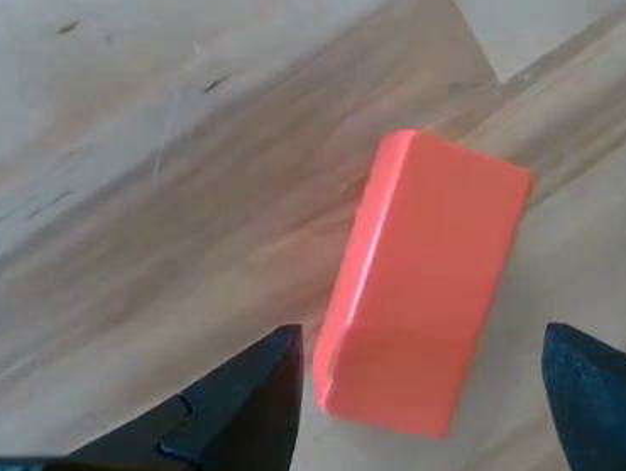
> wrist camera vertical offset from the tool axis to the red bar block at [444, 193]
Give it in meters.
up by 0.03 m
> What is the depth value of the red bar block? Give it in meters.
0.11 m
